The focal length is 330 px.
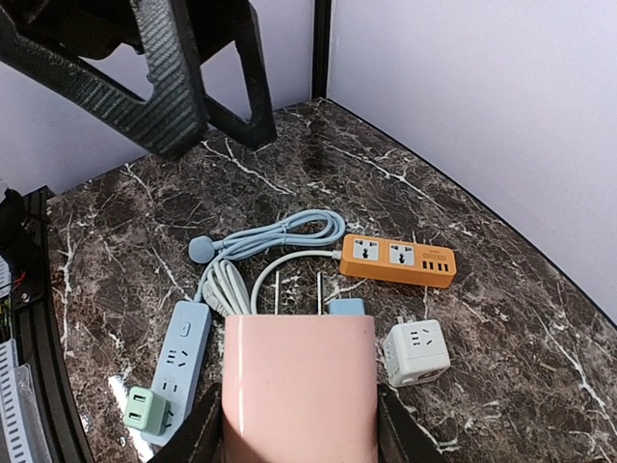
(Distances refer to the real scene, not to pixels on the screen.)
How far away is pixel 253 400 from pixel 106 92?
83 mm

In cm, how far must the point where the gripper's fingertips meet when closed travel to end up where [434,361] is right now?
26.1

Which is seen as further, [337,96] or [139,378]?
[337,96]

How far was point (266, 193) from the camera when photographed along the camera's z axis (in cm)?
55.1

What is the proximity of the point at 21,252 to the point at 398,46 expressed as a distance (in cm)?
78.4

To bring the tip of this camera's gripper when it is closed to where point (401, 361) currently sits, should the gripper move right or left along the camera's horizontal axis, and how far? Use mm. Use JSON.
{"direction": "right", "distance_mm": 103}

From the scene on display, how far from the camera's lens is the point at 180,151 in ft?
0.244

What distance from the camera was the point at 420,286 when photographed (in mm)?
431

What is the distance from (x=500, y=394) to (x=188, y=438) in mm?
404

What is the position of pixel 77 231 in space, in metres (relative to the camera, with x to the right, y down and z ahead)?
(-0.386, -0.003, 0.487)

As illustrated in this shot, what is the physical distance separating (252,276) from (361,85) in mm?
538

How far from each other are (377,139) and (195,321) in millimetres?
527

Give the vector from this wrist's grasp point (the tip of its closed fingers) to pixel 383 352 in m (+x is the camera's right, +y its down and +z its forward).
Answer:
(0.099, 0.090, 0.273)

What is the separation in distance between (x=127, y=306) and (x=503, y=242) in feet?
1.932

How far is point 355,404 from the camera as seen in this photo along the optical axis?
0.239 feet

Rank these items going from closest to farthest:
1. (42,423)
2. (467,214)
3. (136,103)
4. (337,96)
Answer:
(136,103), (42,423), (467,214), (337,96)

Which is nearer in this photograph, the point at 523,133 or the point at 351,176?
the point at 523,133

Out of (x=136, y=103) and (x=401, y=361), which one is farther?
(x=401, y=361)

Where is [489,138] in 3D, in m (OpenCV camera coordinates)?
(0.337, -0.167, 0.506)

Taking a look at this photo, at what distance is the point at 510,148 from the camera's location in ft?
1.564

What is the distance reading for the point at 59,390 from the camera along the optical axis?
0.306 metres

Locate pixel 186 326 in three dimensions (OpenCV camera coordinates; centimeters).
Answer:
(-12.9, 10.7, 35.3)

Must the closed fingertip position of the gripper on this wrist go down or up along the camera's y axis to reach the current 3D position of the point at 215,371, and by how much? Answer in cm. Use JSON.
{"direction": "down", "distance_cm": 10.7}

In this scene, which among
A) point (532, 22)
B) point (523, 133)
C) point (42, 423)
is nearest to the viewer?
point (42, 423)

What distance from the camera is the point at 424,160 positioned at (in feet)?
2.159

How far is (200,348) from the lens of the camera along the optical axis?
1.115 feet

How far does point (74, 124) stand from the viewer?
0.535 m
